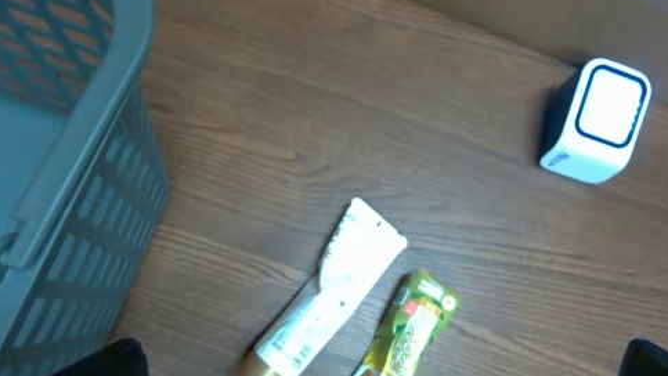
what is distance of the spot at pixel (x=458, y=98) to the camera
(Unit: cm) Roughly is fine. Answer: 55cm
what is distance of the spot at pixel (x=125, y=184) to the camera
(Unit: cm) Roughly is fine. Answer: 32cm
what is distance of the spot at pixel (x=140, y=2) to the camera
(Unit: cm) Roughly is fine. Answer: 23cm
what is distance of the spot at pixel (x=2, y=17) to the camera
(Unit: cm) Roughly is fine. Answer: 33cm
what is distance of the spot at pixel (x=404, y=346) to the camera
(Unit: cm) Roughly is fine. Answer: 42cm
